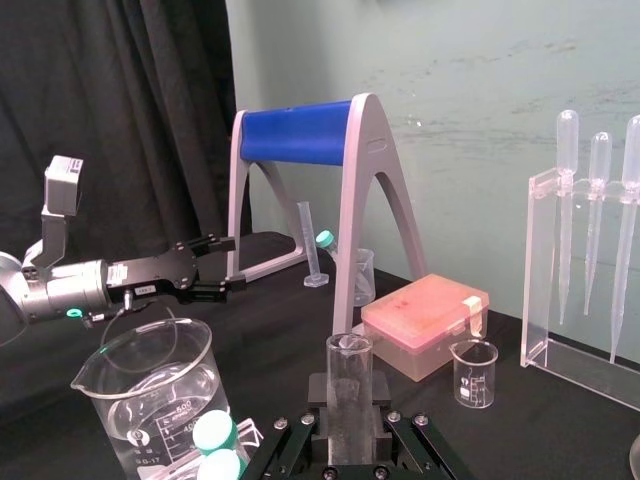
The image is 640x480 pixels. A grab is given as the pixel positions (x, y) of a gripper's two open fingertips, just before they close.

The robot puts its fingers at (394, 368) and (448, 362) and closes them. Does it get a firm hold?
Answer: No

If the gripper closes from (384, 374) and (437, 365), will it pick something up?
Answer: No

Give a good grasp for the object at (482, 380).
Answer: [[439, 374], [510, 381]]

